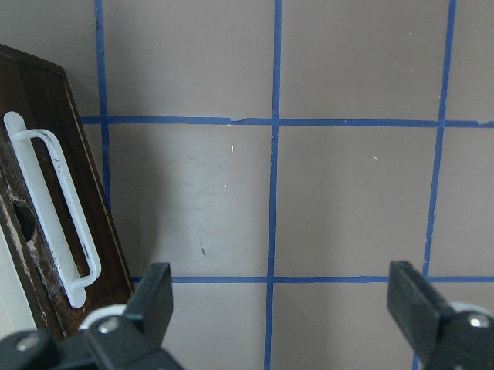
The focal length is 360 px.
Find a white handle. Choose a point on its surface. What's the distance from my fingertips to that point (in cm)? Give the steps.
Where the fingertips would meet: at (279, 271), depth ≈ 15.9 cm
White handle: at (21, 136), depth ≈ 33.4 cm
Forward = object depth − fingertip depth = 33.4 − 15.9 = 17.5 cm
Right of the fingertips ≈ -22.7 cm
Down from the fingertips ≈ -8.2 cm
Total distance = √(forward² + right² + down²) = √(17.5² + (-22.7)² + (-8.2)²) = 29.8 cm
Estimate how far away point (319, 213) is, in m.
0.53
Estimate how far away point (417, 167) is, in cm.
52.1
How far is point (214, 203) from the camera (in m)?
0.52
